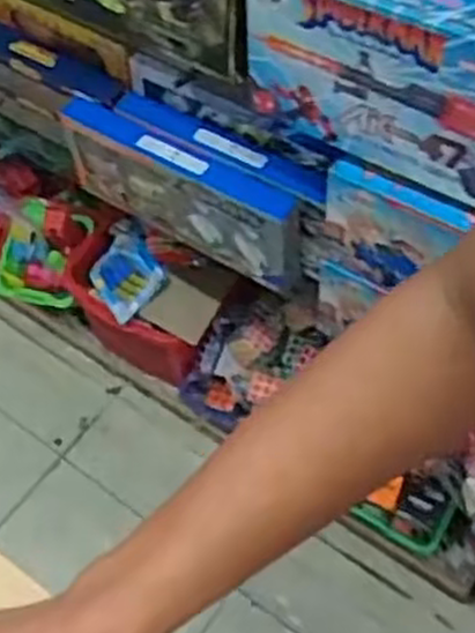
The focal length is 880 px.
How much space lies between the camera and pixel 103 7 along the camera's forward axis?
1013 millimetres

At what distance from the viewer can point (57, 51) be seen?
1225 millimetres

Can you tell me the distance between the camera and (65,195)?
1659 mm

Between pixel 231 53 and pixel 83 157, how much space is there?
37.8cm

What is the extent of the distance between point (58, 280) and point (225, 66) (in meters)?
0.690

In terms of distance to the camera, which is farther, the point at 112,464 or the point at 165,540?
the point at 112,464

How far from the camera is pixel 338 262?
1.029 meters

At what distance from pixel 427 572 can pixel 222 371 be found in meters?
0.443

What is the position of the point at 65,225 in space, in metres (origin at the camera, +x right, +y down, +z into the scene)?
(-0.307, -0.162, 1.555)

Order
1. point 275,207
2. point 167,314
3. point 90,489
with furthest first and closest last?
point 90,489, point 167,314, point 275,207

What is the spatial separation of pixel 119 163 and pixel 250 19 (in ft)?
1.363

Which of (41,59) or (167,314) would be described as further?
(167,314)

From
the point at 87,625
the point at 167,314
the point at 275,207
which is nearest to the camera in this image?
the point at 87,625

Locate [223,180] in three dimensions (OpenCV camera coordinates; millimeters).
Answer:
(-17, -167, 1075)

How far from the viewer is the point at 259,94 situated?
921mm

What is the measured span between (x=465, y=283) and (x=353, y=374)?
75 millimetres

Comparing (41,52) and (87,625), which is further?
(41,52)

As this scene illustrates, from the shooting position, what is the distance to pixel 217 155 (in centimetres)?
110.9

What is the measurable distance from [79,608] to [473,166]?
1.806 ft

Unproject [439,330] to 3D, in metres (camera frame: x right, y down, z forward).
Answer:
(0.102, 0.006, 0.459)

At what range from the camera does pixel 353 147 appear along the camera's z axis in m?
0.895

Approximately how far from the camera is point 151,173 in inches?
44.69

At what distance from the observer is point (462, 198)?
859 mm
